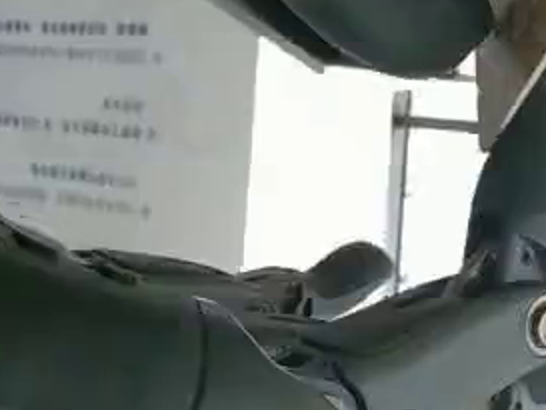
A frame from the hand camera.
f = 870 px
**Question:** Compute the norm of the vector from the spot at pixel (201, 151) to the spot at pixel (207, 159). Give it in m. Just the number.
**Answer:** 0.04

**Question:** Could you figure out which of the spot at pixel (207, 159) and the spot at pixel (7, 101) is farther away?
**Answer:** spot at pixel (7, 101)

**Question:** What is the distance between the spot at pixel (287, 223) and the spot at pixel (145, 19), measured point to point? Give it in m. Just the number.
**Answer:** 0.88

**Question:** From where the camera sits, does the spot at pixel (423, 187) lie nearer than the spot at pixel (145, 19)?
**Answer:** no

